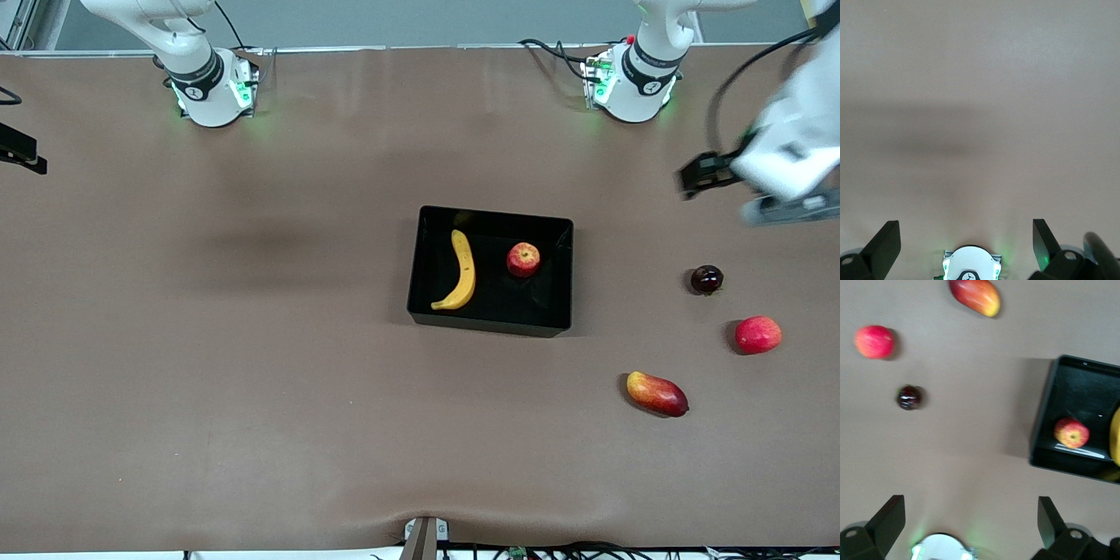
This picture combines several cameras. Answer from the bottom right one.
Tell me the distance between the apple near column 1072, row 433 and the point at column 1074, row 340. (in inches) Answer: approximately 8.3 inches
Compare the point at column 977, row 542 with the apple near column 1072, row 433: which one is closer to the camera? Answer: the apple near column 1072, row 433
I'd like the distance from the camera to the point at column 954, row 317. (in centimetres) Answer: approximately 52.1 centimetres
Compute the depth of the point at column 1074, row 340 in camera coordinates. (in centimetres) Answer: approximately 50.6 centimetres
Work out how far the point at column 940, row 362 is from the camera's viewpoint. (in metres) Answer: approximately 0.555 metres
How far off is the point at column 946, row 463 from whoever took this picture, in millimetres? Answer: approximately 634 millimetres
